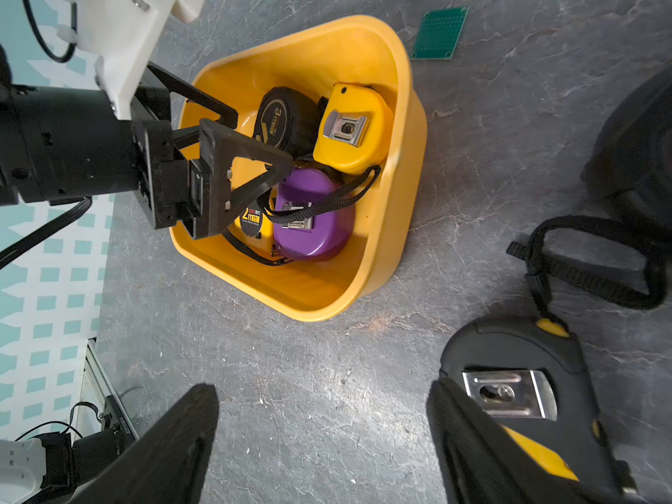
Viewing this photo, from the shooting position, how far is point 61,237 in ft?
1.91

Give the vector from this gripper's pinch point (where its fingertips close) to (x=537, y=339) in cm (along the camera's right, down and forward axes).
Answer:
(9.3, -1.2, 3.4)

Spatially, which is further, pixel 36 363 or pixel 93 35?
pixel 36 363

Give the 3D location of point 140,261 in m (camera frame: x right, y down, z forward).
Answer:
(-0.351, 0.016, 0.488)

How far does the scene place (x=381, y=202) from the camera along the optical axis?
140 mm

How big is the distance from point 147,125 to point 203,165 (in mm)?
35

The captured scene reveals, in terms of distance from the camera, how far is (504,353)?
13.6 centimetres

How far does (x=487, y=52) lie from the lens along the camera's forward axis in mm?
174

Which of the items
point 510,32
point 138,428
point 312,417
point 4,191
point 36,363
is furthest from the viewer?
point 36,363

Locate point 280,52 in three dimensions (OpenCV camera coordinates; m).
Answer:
(-0.041, -0.135, 0.200)

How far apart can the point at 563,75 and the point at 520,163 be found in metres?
0.04

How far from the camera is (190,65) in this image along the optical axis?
409 millimetres

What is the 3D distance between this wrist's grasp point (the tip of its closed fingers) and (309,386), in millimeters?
162

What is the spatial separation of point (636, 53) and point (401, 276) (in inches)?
6.05

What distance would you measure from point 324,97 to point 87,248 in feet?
2.26

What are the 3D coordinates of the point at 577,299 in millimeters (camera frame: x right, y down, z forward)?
(120, 22, 147)

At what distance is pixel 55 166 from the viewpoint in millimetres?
148

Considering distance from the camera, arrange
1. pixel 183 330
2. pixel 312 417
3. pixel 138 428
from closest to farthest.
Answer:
pixel 312 417 → pixel 183 330 → pixel 138 428

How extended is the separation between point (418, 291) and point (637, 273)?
0.10 m

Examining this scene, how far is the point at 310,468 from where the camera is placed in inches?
9.48

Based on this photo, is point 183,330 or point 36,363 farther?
point 36,363

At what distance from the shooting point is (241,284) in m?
0.21

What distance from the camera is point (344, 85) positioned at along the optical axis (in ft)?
0.68

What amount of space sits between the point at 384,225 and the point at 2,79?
20.2 cm

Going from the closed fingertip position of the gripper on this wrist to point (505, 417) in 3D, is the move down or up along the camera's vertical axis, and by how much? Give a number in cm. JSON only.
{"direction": "down", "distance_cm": 2.2}

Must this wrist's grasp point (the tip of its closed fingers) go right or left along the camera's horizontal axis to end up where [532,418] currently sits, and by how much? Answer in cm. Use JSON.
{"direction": "right", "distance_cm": 9.0}

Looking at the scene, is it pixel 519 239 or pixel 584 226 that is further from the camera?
pixel 519 239
